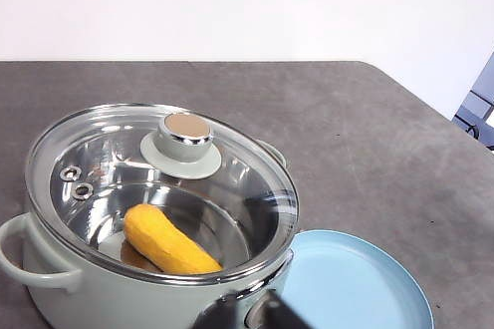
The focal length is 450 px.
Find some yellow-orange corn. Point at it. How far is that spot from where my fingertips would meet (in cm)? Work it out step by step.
Where the fingertips would meet: at (251, 304), depth ≈ 13.3 cm
Yellow-orange corn: at (169, 241), depth ≈ 41.3 cm
Forward = object depth - fingertip depth = 41.3 - 13.3 = 28.0 cm
Right of the fingertips ≈ -7.5 cm
Down from the fingertips ≈ -0.1 cm
Total distance = √(forward² + right² + down²) = √(28.0² + (-7.5)² + (-0.1)²) = 29.0 cm
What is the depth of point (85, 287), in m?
0.336
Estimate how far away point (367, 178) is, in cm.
76.8
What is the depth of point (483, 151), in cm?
98.0
